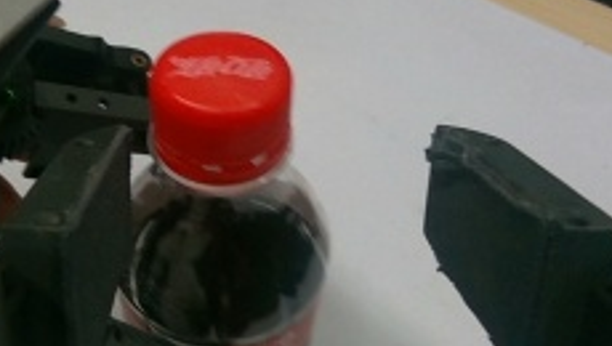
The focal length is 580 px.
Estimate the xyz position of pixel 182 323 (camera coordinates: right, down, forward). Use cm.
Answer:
(-3.1, 3.7, 14.1)

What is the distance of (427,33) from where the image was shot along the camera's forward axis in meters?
0.44

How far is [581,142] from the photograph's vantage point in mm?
376

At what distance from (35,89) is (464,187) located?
0.13 metres

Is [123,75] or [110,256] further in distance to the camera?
[123,75]

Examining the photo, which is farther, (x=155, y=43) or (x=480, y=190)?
(x=155, y=43)

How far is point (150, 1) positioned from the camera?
1.472 feet

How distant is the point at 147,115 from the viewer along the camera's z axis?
180 mm

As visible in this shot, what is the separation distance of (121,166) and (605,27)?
1.628ft

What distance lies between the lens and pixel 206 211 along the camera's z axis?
0.13 metres

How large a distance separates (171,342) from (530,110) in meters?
0.32

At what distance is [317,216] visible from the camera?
0.16 meters

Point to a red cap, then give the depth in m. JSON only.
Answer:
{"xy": [219, 105], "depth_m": 0.110}

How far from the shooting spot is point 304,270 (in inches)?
5.86

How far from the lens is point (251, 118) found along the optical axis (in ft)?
0.37

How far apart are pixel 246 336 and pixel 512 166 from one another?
0.270 feet

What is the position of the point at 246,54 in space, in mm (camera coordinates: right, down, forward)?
(-13, -25, 119)

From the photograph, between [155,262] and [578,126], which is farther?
[578,126]
